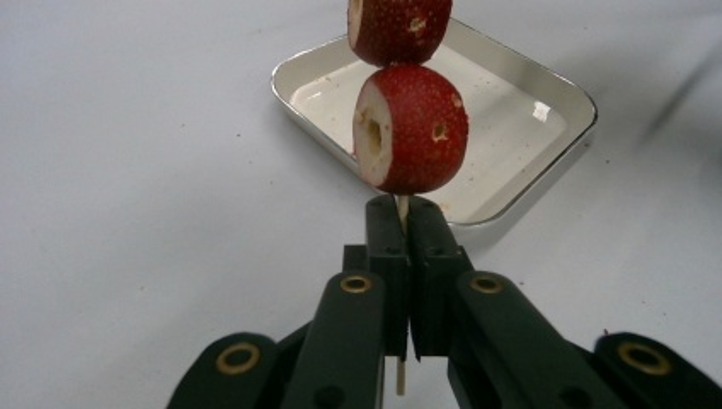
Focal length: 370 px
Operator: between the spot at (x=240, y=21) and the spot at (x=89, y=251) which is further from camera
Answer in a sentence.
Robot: The more distant is the spot at (x=240, y=21).
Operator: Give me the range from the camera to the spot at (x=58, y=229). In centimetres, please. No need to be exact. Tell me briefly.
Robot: Estimated at 16 cm.
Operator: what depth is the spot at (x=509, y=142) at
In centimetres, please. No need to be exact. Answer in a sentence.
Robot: I'd estimate 21 cm.
